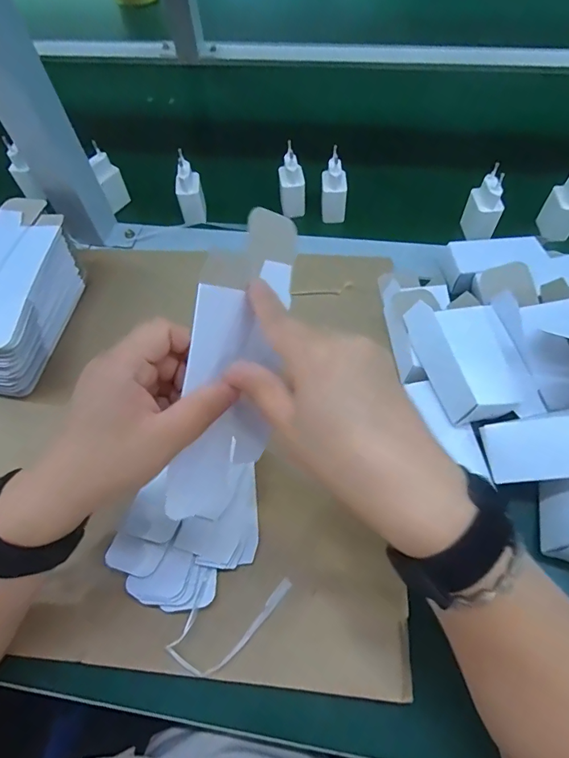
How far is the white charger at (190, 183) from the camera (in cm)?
51.8
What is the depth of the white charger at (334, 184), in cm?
50.5
